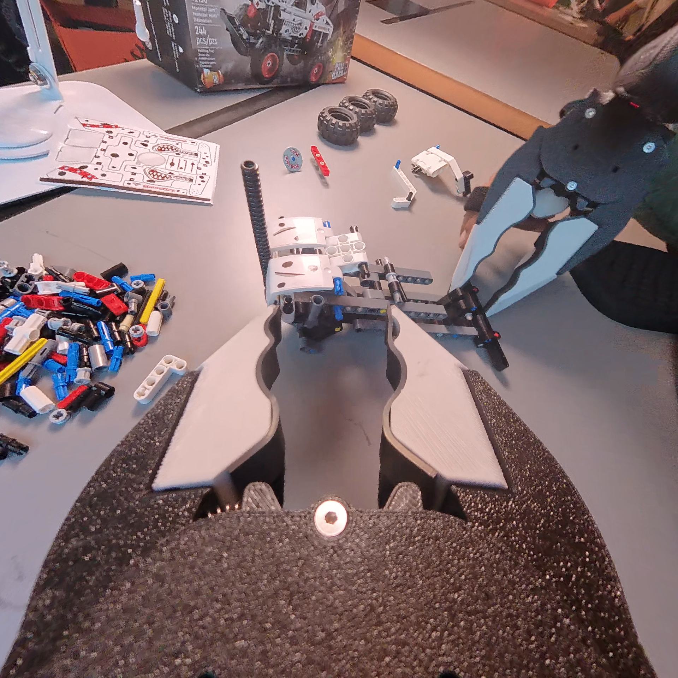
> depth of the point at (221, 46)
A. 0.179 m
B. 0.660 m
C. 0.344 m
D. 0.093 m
C
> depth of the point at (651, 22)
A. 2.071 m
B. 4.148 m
A
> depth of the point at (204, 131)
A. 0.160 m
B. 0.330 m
B
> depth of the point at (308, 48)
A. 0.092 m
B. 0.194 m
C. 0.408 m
C
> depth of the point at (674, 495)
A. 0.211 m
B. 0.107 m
A
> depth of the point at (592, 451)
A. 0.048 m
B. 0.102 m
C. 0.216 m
C
